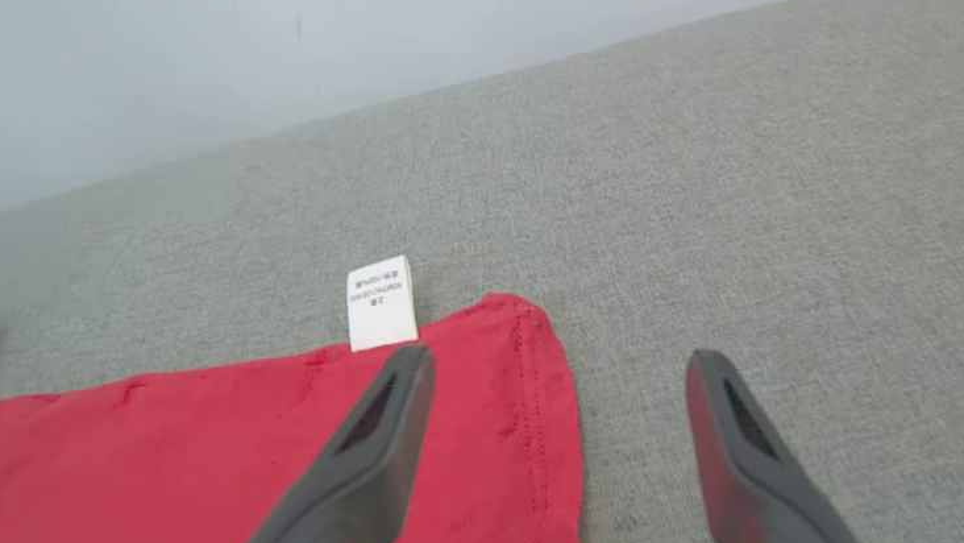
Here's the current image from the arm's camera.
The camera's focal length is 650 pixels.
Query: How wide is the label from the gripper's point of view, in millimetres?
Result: Approx. 25 millimetres.
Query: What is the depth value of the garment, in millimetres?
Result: Approx. 222 millimetres.
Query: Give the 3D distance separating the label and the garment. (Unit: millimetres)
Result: Approx. 109 millimetres.
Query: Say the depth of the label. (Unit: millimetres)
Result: Approx. 240 millimetres.
